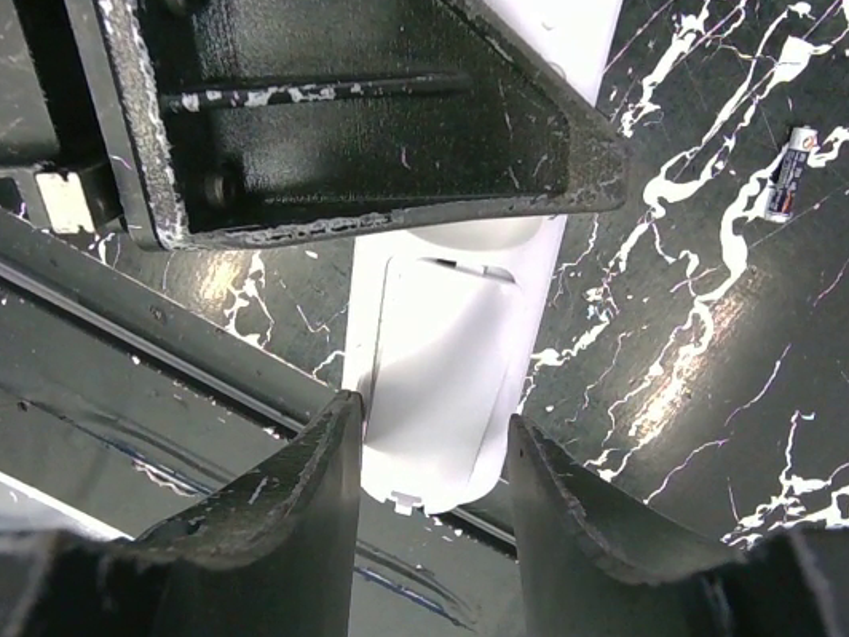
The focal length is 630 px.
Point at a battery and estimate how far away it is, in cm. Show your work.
Location: (800, 147)
Edge pixels: (773, 221), (806, 128)
Apparent size = sqrt((806 - 773)^2 + (221 - 128)^2) = 99 px
Real size: about 4.2 cm
Distance from the camera = focal length * real size / apparent size = 630 * 4.2 / 99 = 26.7 cm
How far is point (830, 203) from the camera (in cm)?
29.3
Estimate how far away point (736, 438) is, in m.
0.341
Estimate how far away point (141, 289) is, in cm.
34.4
